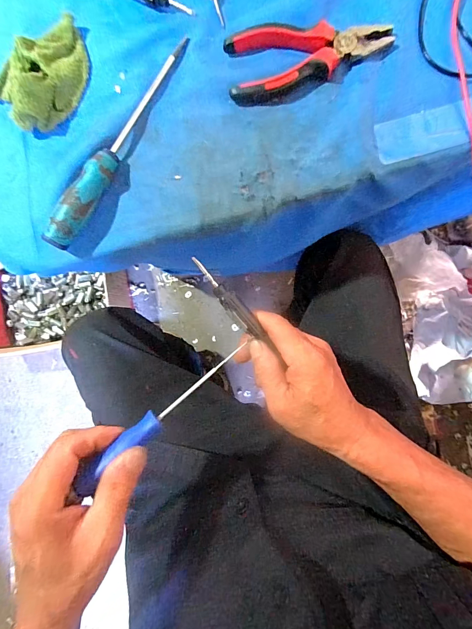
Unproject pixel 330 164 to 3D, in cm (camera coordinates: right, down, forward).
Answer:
(9.3, -14.8, 32.7)

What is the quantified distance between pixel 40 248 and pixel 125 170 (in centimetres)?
11.9

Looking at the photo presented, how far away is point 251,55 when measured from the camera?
1.089ft

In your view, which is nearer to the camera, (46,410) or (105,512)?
(105,512)

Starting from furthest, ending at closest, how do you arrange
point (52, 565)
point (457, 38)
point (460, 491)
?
point (457, 38) → point (460, 491) → point (52, 565)

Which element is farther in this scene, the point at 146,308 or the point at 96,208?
the point at 146,308

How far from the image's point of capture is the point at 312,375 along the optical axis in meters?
0.272

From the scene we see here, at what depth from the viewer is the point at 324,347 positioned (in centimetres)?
28.8

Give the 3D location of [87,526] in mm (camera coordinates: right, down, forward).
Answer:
(-102, 146, 227)

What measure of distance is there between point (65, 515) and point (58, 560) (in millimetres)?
26

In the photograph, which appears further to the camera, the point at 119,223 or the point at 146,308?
the point at 146,308

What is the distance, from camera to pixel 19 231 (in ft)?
1.139

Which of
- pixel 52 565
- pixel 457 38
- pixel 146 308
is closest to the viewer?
pixel 52 565

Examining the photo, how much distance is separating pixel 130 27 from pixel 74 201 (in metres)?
0.200

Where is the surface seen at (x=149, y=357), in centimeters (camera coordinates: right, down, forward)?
(-13.3, 6.6, 50.6)

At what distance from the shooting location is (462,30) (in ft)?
1.061

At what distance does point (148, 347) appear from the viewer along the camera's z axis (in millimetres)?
522

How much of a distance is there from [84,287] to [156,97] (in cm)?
69.7

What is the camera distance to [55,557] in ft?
0.705

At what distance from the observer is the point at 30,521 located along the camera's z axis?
0.692ft

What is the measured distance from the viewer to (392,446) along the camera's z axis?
281 millimetres

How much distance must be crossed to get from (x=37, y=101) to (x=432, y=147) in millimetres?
389

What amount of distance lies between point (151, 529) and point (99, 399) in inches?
7.42
